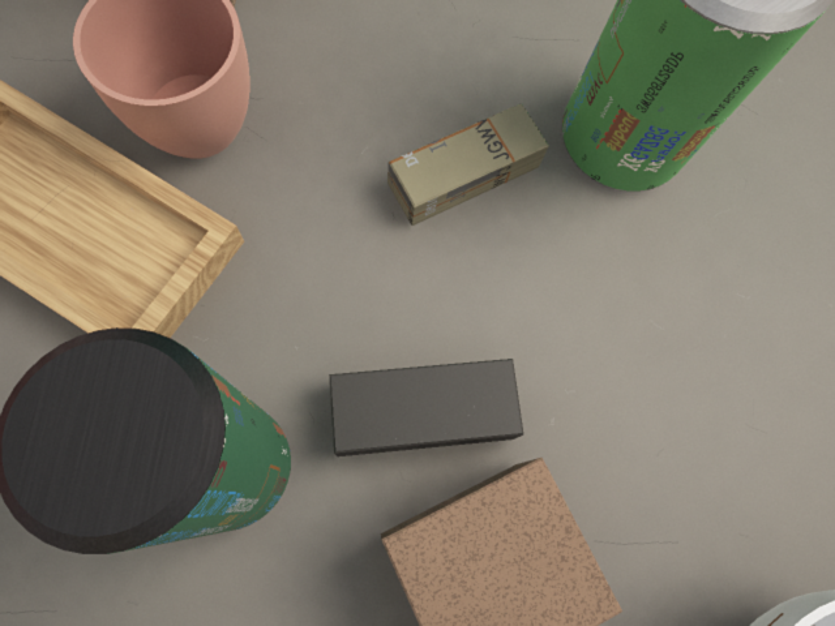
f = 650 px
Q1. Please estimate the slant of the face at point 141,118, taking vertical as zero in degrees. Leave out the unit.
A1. 2

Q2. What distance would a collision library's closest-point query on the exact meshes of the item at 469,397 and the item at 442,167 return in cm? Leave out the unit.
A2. 7.3

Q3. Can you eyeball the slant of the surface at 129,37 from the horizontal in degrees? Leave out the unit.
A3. 83

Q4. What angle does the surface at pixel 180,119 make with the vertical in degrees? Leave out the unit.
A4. 2

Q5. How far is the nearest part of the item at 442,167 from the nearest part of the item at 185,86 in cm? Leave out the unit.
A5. 6.9

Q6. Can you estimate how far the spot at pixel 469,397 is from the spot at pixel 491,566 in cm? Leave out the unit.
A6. 6.9

